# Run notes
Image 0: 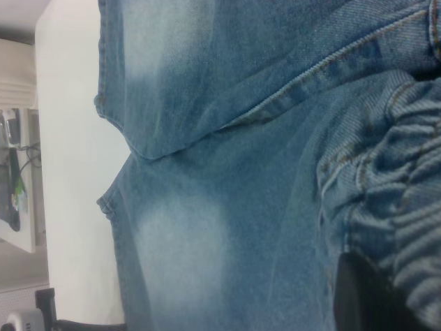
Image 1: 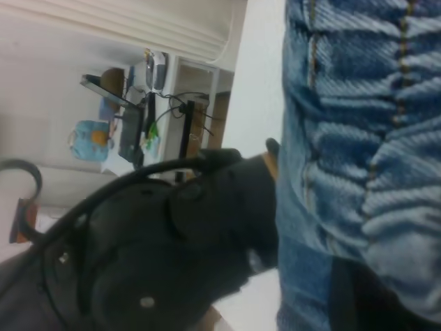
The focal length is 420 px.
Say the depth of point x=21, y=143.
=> The camera sees point x=21, y=143 at a depth of 285.1 cm.
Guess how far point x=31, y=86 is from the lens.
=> The scene depth at point x=31, y=86 is 275.8 cm.
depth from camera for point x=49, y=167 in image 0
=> The distance from the camera to point x=49, y=167 in image 0 is 80.5 cm.
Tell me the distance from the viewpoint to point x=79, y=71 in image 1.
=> Along the camera's viewing axis, point x=79, y=71 in image 1 is 272.3 cm out.
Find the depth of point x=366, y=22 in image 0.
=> The distance from the camera to point x=366, y=22 in image 0 comes out to 21.6 cm.
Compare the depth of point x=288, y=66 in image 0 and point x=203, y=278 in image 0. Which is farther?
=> Of point x=288, y=66 in image 0 and point x=203, y=278 in image 0, the one with the larger depth is point x=203, y=278 in image 0.
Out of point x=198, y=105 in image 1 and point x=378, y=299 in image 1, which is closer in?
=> The nearer to the camera, of point x=198, y=105 in image 1 and point x=378, y=299 in image 1, is point x=378, y=299 in image 1.
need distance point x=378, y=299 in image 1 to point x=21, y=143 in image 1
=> The vector from point x=378, y=299 in image 1 to point x=21, y=143 in image 1 has a length of 307.8 cm.
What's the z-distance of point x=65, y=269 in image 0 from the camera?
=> Point x=65, y=269 in image 0 sits 74.9 cm from the camera.
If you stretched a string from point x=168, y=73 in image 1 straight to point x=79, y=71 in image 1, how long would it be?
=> Straight-line distance, point x=168, y=73 in image 1 to point x=79, y=71 in image 1: 132.1 cm.
